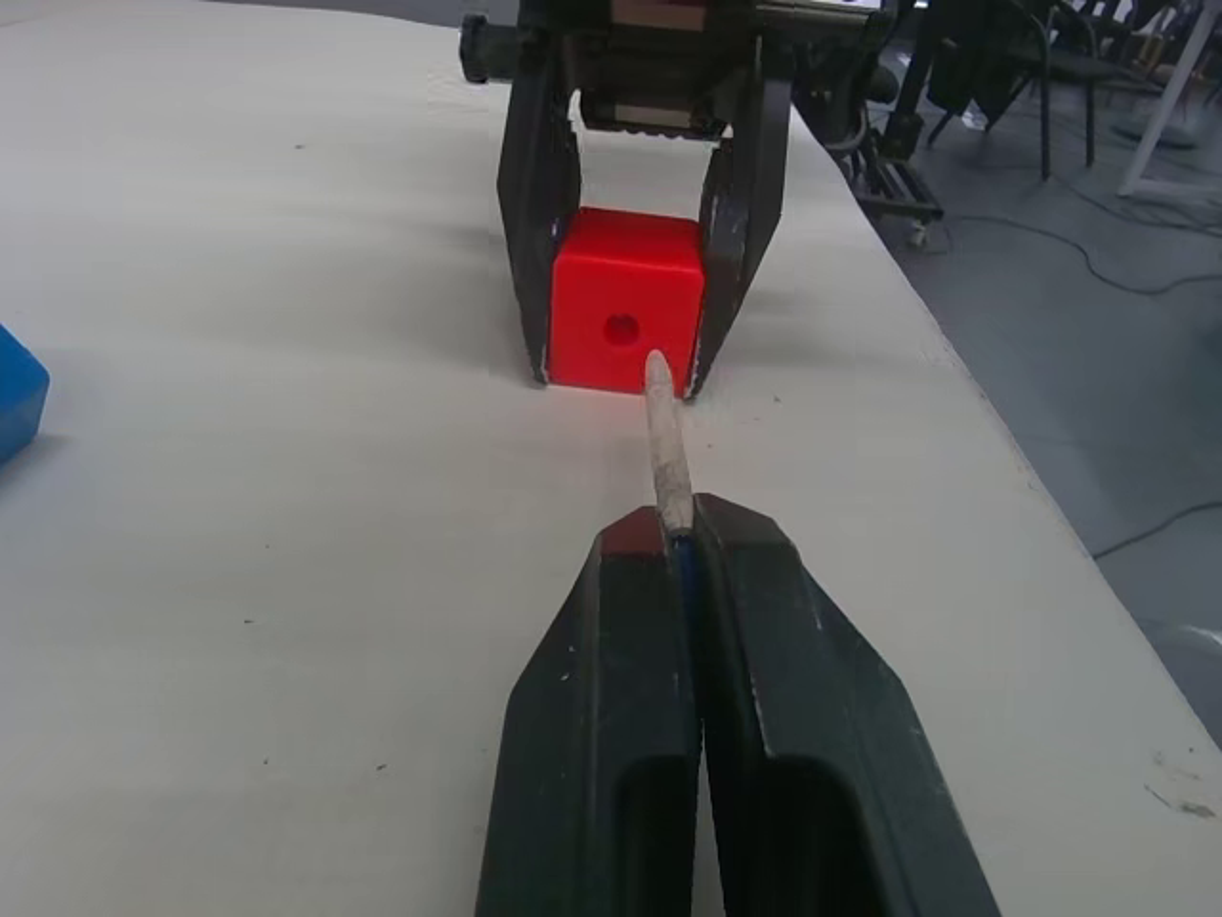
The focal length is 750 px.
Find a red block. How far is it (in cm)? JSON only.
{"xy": [625, 272], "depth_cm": 14.5}
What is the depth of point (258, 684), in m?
0.098
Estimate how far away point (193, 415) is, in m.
0.142
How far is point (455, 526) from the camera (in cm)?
12.5
